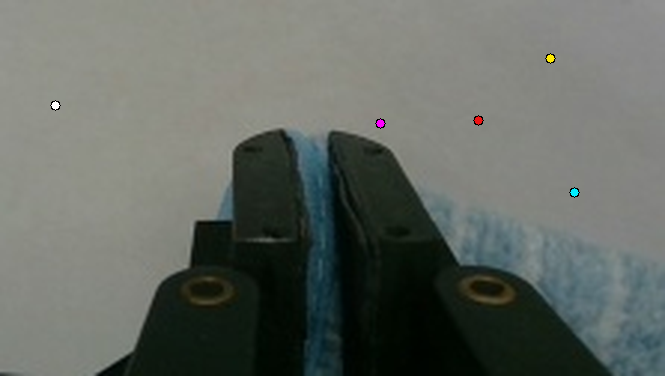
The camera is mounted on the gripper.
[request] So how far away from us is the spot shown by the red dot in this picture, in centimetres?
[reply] 16.5 centimeters.
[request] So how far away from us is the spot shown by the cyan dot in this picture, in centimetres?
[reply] 15.8 centimeters.
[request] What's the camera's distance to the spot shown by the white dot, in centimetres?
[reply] 15.7 centimeters.
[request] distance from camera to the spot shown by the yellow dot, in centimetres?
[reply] 17.5 centimeters.
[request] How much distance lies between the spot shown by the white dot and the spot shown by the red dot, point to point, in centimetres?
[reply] 10.6 centimeters.
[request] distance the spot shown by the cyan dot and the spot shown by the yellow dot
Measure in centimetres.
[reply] 3.9 centimeters.
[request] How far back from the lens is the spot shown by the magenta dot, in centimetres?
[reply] 16.2 centimeters.
